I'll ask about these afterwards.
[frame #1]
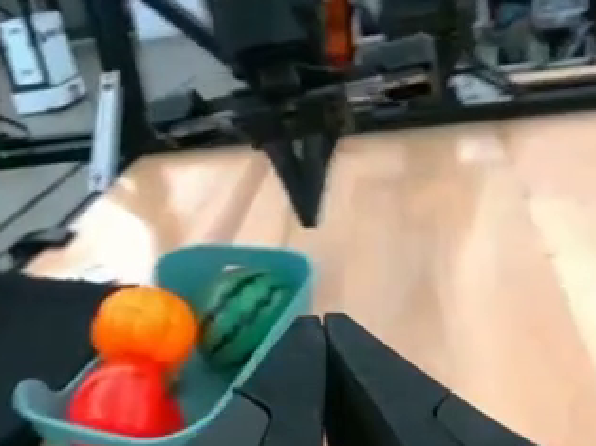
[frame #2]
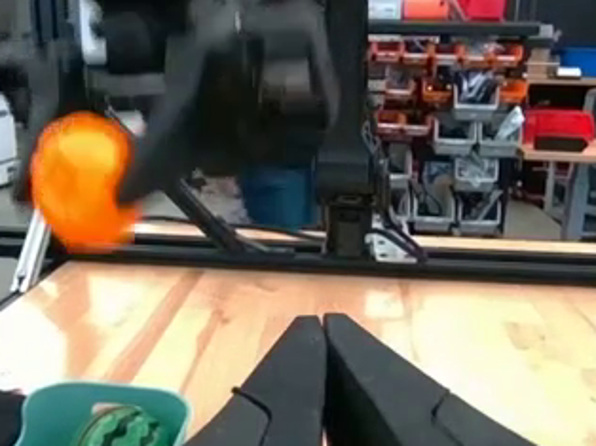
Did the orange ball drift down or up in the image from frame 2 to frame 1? Down.
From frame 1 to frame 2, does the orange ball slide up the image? Yes.
